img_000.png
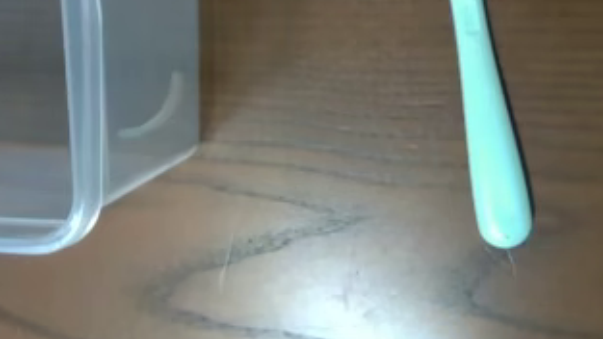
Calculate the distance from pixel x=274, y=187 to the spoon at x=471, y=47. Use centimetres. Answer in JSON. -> {"value_cm": 10}
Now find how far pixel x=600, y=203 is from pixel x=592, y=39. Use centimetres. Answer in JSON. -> {"value_cm": 7}
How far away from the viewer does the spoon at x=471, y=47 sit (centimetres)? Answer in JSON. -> {"value_cm": 24}
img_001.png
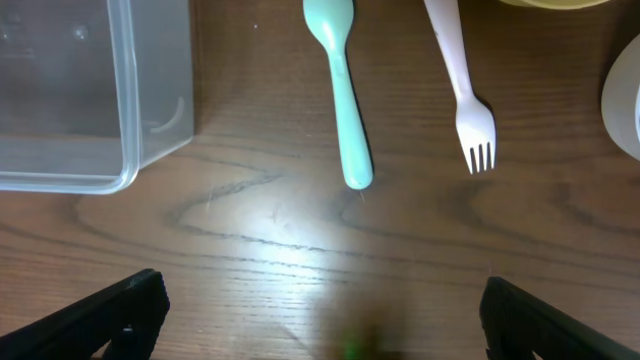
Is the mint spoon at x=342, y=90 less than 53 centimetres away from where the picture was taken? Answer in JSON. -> {"value": true}
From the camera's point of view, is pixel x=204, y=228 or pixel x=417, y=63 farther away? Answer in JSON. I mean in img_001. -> {"value": "pixel x=204, y=228"}
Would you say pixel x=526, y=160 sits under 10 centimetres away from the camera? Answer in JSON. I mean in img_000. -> {"value": false}
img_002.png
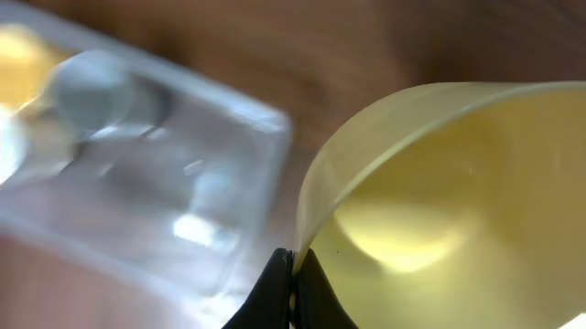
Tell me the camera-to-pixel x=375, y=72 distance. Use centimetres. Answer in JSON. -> {"value_cm": 34}
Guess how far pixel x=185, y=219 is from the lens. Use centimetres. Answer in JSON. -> {"value_cm": 36}
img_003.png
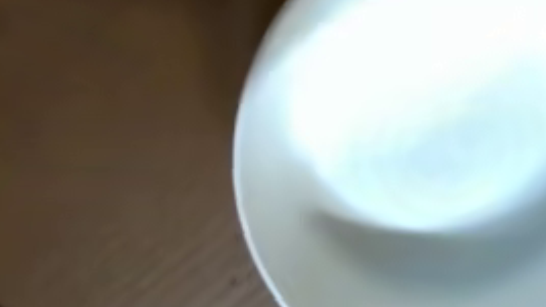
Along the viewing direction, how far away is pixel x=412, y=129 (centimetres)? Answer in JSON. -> {"value_cm": 20}
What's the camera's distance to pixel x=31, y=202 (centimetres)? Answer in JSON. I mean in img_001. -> {"value_cm": 29}
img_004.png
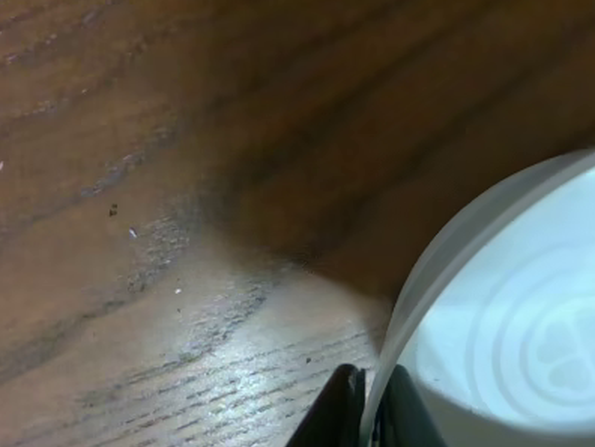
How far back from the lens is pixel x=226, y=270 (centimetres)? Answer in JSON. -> {"value_cm": 12}
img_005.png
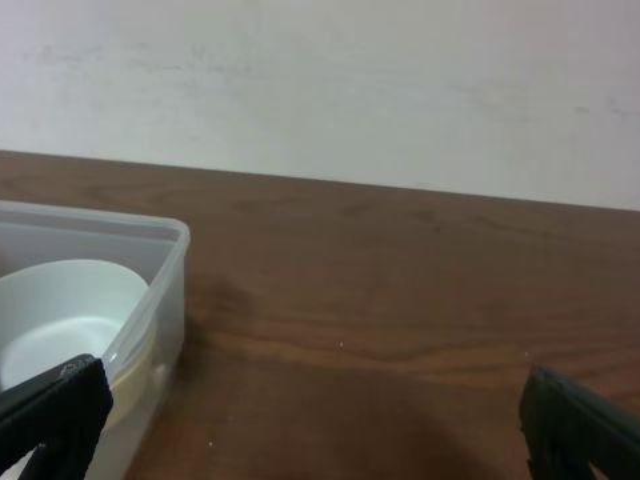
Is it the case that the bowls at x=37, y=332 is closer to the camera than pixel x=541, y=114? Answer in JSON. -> {"value": true}
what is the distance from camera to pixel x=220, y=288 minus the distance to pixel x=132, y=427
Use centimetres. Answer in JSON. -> {"value_cm": 13}
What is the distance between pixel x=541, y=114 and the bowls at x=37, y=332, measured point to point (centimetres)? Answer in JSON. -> {"value_cm": 58}
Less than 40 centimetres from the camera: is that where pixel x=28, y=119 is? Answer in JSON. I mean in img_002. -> {"value": true}
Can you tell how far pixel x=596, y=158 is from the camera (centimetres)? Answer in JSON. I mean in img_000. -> {"value_cm": 23}
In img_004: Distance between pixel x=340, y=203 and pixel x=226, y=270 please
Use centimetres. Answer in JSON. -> {"value_cm": 3}
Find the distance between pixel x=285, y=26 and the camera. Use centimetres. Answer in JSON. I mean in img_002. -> {"value_cm": 34}
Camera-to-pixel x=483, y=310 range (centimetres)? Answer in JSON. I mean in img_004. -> {"value_cm": 11}
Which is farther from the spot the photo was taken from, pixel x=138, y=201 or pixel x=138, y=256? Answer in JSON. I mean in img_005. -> {"value": "pixel x=138, y=201"}
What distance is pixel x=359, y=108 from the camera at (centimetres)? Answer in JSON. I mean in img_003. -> {"value_cm": 20}
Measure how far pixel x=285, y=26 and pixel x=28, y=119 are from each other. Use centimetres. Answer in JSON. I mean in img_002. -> {"value_cm": 27}
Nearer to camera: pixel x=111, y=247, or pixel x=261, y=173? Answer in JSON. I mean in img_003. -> {"value": "pixel x=261, y=173"}
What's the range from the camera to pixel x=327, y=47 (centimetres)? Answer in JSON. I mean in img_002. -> {"value_cm": 34}
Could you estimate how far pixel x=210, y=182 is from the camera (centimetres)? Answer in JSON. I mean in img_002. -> {"value_cm": 36}
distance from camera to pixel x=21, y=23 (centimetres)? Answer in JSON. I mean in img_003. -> {"value_cm": 20}
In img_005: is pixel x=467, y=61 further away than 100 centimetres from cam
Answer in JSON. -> {"value": false}
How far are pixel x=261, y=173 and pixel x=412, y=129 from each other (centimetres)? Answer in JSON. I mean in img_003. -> {"value_cm": 5}
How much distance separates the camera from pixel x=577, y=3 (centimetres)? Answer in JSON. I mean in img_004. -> {"value_cm": 10}
